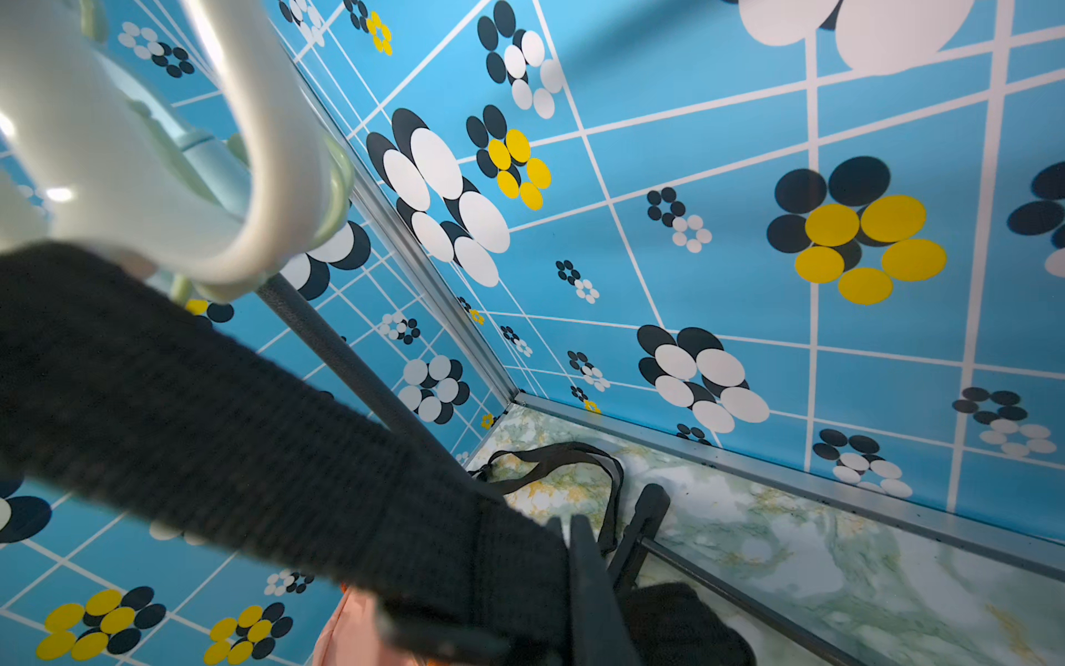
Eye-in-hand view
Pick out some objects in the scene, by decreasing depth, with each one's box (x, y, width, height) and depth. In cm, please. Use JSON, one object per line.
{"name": "black strap", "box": [470, 441, 154, 115], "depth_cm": 60.6}
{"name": "black metal rod", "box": [607, 483, 64, 111], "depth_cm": 46.8}
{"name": "black metal rod", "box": [641, 538, 224, 128], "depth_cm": 34.0}

